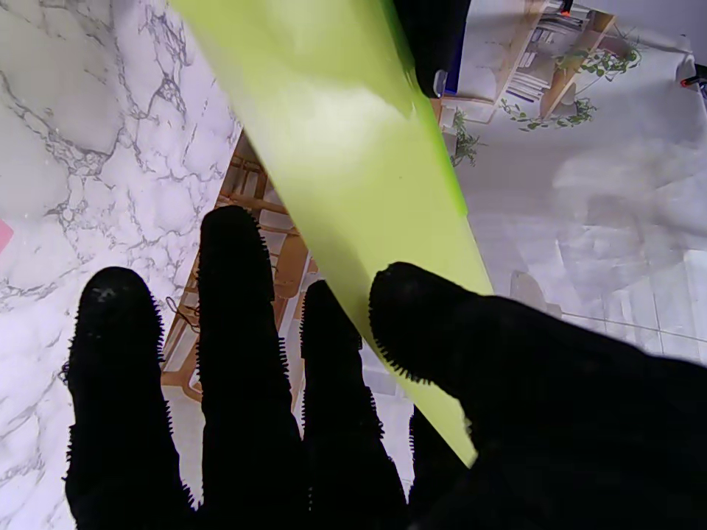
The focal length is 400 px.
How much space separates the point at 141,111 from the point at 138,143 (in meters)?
0.027

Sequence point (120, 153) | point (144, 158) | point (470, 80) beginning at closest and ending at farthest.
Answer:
point (120, 153) < point (144, 158) < point (470, 80)

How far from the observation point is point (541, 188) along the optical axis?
90.3cm

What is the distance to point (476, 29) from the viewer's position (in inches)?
42.21

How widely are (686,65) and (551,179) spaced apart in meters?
0.657

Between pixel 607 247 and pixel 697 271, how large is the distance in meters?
0.192

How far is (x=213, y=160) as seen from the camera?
53.8 centimetres

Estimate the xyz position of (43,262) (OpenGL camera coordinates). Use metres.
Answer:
(-0.208, 0.002, -0.266)

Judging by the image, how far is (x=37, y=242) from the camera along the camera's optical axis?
25.8 cm

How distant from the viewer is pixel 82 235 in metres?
0.302

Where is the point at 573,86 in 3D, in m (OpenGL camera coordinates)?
(0.592, 0.480, -1.086)

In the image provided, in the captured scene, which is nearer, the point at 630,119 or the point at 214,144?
the point at 214,144

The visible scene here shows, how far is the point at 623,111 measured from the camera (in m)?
1.050

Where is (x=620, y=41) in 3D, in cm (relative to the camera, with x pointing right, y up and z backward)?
(76.6, 64.1, -115.5)

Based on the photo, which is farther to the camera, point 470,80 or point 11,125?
point 470,80

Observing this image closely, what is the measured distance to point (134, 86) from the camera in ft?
1.064

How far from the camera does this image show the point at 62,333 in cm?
30.4

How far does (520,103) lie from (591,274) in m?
0.513

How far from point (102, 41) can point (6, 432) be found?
27.4cm

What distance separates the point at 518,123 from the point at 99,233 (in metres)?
1.004

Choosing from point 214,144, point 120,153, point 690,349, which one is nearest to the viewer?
point 120,153

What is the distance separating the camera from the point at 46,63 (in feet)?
0.767

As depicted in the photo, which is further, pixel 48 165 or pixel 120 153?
pixel 120 153
